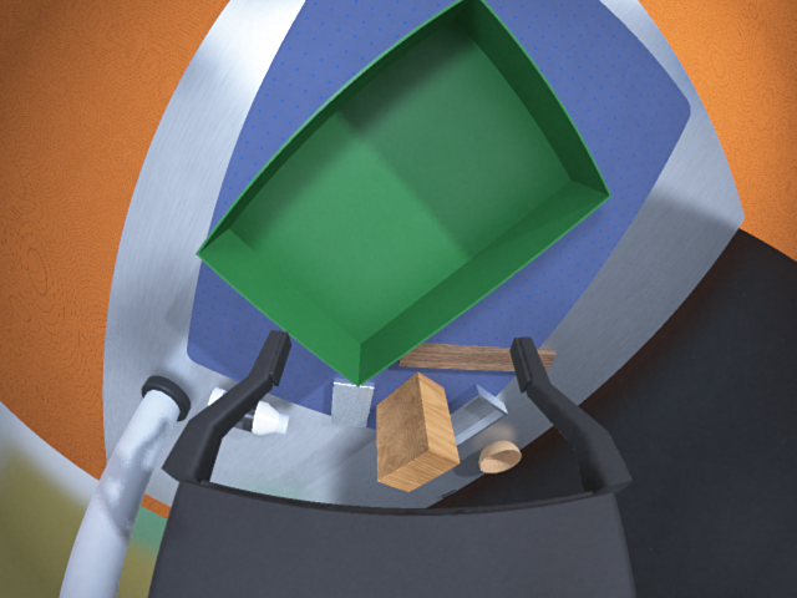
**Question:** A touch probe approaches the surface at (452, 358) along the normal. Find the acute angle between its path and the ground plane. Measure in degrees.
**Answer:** 90

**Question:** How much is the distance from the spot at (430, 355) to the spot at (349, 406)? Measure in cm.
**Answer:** 13.8

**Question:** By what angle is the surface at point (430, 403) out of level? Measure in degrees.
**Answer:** 90

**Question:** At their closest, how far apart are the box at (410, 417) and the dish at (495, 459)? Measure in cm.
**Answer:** 16.6

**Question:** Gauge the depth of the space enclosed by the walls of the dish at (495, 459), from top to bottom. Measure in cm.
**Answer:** 2.4

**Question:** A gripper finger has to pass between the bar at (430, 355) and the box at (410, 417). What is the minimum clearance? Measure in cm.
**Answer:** 1.5

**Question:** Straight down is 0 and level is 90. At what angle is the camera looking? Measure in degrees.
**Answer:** 30

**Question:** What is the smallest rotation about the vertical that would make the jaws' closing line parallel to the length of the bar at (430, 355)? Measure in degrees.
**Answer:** 7

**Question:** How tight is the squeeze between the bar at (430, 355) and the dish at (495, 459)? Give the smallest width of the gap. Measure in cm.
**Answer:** 16.4

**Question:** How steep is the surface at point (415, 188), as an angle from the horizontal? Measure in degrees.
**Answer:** 0

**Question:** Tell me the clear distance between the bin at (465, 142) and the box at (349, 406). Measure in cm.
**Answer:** 6.0

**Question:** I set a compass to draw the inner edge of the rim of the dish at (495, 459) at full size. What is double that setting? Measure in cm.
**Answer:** 7.3

